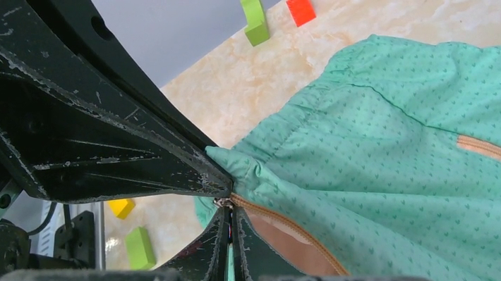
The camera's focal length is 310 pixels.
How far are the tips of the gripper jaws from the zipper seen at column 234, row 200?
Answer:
About 13 mm from the zipper seen at column 234, row 200.
